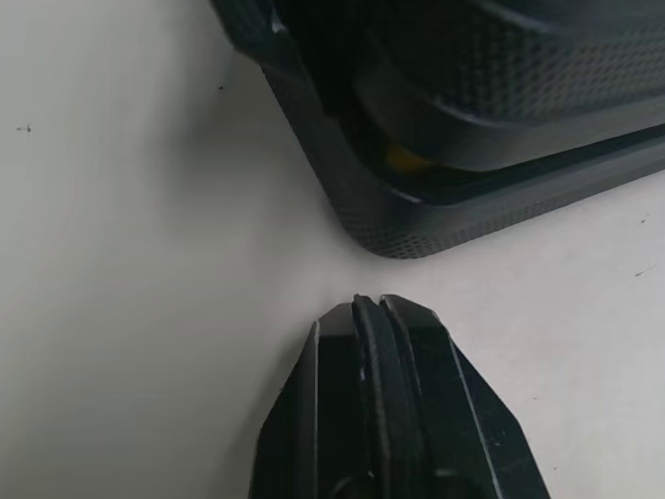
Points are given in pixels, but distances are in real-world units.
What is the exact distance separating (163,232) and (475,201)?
0.061 meters

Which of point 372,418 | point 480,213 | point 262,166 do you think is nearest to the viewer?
point 372,418

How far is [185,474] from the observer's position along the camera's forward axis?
0.083m

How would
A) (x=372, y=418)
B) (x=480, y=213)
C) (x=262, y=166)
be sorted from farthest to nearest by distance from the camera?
(x=262, y=166)
(x=480, y=213)
(x=372, y=418)

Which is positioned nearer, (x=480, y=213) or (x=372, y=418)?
(x=372, y=418)

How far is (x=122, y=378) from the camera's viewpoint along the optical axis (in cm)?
8.8

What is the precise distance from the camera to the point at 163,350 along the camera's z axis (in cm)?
9.1

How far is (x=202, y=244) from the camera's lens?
9.8 cm

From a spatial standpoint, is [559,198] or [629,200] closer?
[559,198]

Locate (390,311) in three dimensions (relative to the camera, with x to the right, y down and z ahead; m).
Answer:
(0.010, 0.010, 0.080)

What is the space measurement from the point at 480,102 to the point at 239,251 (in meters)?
0.060

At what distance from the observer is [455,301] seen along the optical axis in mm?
102

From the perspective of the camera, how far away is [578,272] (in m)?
0.108

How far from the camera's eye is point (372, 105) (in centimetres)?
6.2

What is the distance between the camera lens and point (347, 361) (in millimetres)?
68

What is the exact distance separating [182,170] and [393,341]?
6.0 cm

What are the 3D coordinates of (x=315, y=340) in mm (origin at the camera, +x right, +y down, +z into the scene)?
(-3, 14, 73)

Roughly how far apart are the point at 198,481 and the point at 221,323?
0.028 meters

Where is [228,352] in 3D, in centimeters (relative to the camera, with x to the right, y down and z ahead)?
(-2.0, 2.0, 9.2)

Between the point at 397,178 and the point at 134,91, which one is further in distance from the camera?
the point at 134,91

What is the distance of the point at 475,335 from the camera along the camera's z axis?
100 mm

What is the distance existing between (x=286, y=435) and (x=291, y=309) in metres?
0.036

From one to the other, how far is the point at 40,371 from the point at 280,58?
0.230ft
